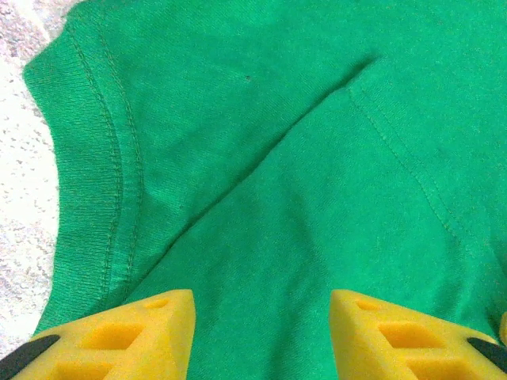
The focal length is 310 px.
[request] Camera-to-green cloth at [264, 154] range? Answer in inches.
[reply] 5
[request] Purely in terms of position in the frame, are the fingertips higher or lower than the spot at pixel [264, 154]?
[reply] Lower.
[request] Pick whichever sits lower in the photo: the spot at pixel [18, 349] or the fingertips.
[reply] The spot at pixel [18, 349].
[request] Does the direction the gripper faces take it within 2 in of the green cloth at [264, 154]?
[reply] Yes.
